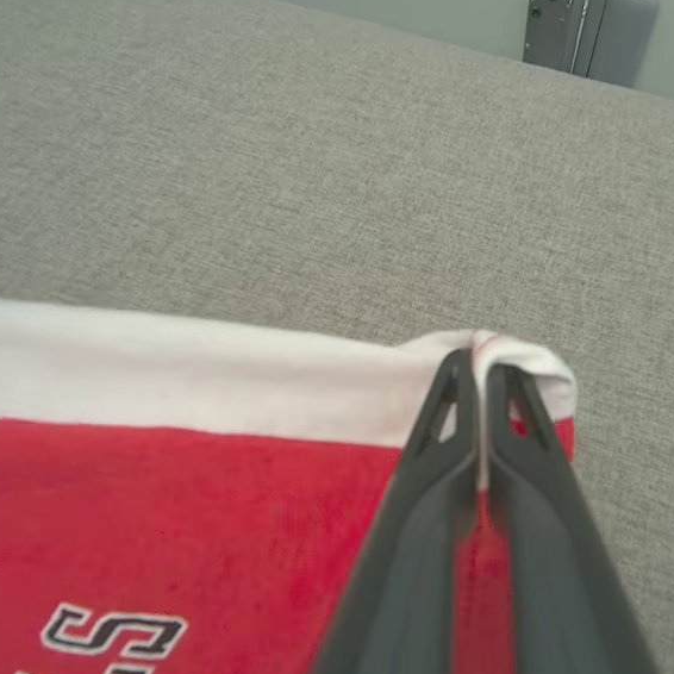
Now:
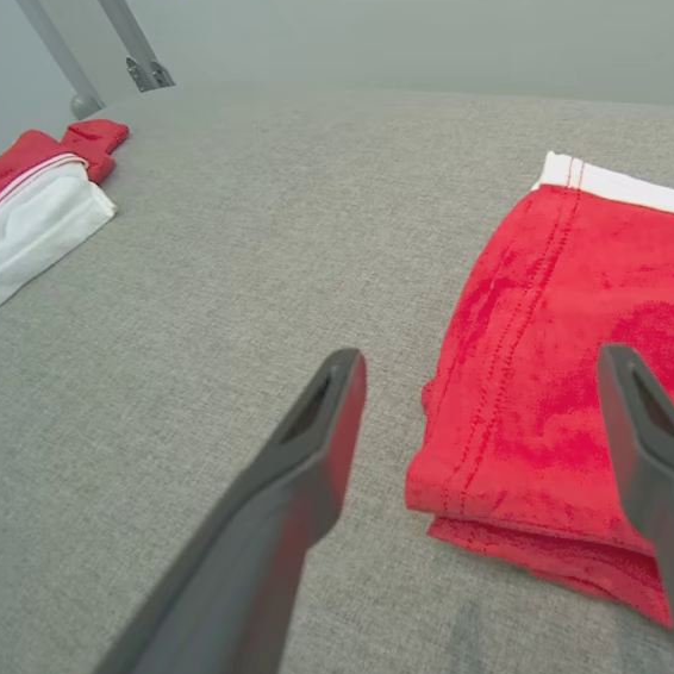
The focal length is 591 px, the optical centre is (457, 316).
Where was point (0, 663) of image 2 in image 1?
out of view
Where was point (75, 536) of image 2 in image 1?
out of view
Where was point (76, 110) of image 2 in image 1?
out of view
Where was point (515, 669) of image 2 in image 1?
out of view
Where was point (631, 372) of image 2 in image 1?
on the gripper
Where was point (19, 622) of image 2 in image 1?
out of view
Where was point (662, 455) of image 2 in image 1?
on the gripper
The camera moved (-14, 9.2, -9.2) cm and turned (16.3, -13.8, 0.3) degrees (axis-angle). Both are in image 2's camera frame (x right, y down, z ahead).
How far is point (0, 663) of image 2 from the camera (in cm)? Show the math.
Same point in image 1: out of view, so can't triangulate
Depth ~ 21.2 cm
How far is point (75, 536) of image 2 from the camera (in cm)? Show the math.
Same point in image 1: out of view, so can't triangulate
Depth ~ 23.5 cm
